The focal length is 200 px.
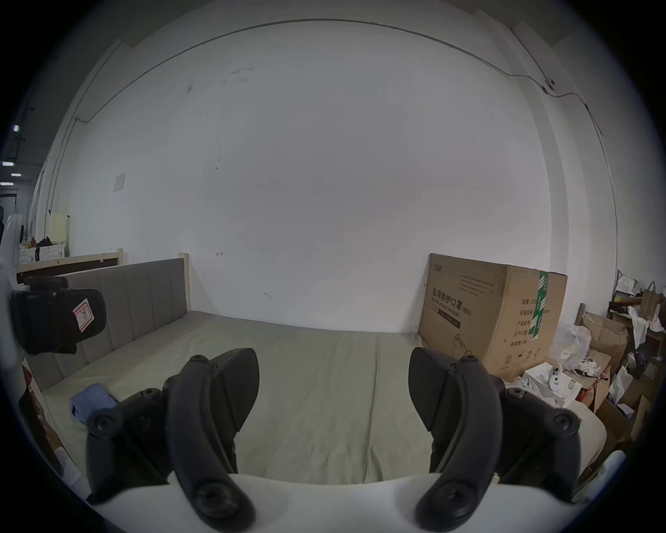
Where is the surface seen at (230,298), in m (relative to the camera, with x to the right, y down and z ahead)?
(-0.634, 0.194, 1.107)

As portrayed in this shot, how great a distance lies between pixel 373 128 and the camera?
98.9cm

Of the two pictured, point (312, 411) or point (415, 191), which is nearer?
point (312, 411)

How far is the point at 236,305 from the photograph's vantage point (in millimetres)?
1111

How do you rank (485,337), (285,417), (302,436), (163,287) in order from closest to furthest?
(302,436)
(285,417)
(485,337)
(163,287)

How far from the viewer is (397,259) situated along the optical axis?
3.556 feet

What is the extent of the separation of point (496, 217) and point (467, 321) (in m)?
0.88

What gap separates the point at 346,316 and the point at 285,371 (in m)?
0.53

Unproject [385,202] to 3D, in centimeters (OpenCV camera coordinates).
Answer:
(29.6, -36.4, 104.6)

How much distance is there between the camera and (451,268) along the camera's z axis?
2.776ft

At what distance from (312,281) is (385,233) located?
0.50 metres

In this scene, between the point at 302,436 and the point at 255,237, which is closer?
the point at 302,436

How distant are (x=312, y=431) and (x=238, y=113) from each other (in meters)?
1.68

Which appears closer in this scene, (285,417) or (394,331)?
(285,417)

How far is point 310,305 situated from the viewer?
111.0 cm

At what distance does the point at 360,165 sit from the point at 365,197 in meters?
0.19

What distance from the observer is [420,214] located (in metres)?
1.05

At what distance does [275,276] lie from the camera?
43.00 inches

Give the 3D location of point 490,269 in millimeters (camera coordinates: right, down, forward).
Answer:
(569, 11, 563)

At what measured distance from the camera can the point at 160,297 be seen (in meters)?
0.81

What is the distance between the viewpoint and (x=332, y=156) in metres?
1.01

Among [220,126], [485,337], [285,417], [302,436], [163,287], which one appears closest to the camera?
[302,436]

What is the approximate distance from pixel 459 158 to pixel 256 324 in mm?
1649
